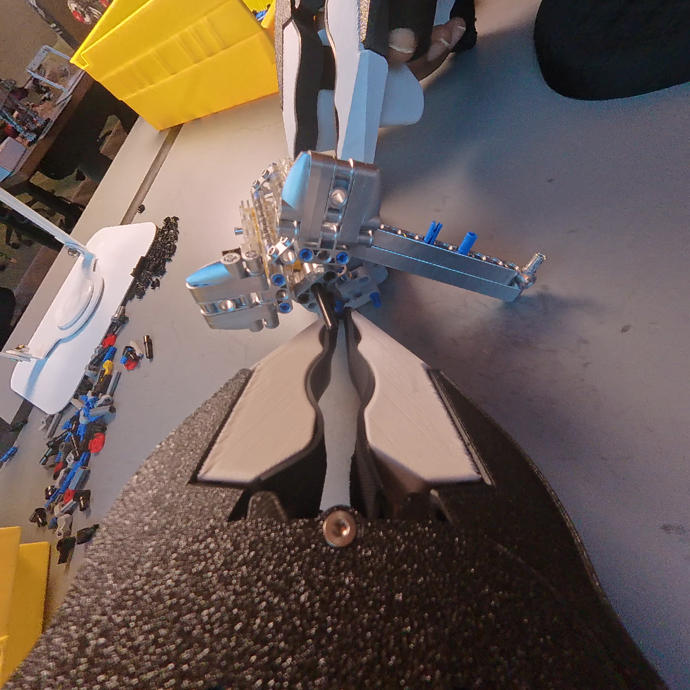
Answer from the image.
farther from camera: the surface at (336, 395) or the surface at (131, 136)?
Answer:
surface at (131, 136)
If I'm looking through this camera, how far away is the surface at (148, 295) (millimetres)? Leave out the unit.
Answer:
292
distance camera the surface at (417, 344)
[millimetres] Leave out the unit.
Answer:
157
i need the depth for the surface at (57, 597)
[millimetres] Leave out the unit.
Answer:
202
For this photo, is the surface at (92, 106) or the surface at (308, 231) closer to the camera?
Answer:
surface at (308, 231)
